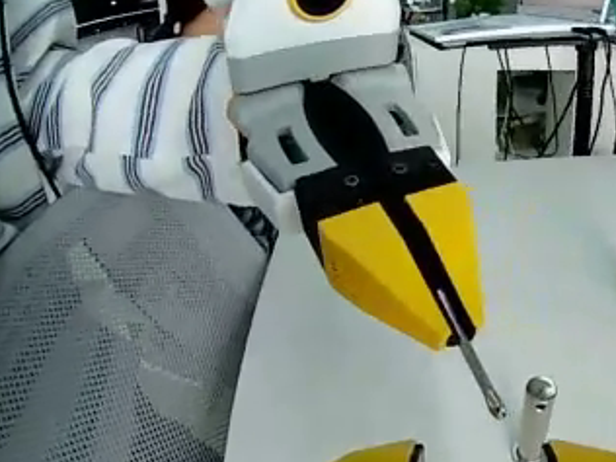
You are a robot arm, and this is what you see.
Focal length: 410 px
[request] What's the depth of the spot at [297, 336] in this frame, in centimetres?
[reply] About 29.9 centimetres from the camera.
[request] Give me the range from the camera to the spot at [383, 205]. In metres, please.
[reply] I'd estimate 0.131 metres.
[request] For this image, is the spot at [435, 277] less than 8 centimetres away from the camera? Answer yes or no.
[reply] no
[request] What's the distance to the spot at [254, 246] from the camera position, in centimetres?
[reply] That's 40.0 centimetres.
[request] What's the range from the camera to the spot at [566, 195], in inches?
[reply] I'd say 14.7 inches.
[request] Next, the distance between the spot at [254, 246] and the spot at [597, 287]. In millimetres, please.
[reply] 306 millimetres or so.
